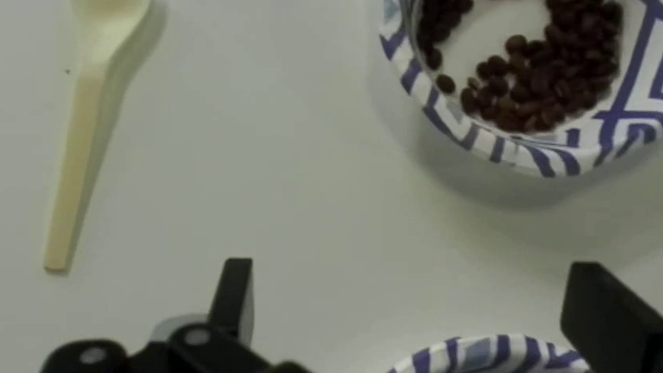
Question: What distance is there between the pale cream spoon at (x=77, y=139) and pixel (x=602, y=229), in meters?
Answer: approx 0.240 m

Question: Distance from camera to the pale cream spoon at (x=77, y=139): does it exceed 0.1 m? Write 1 for yes and 0 for no.
Answer: 1

Question: What's the camera depth reading for pixel (x=378, y=139), in meters?
Answer: Somewhere near 0.269 m.

Question: Taking depth into account, what's the distance between pixel (x=140, y=218) and pixel (x=25, y=303), in meters?
Answer: The distance is about 0.059 m.

Question: what depth is pixel (x=140, y=218) at
[meters]
Answer: That's 0.247 m.

Question: Which is further off, pixel (x=602, y=229) or pixel (x=25, y=303)?
Answer: Pixel (x=602, y=229) is the farther one.

Question: What's the straight distance from pixel (x=554, y=353) over to pixel (x=378, y=139), in meters?
Answer: Just about 0.116 m.

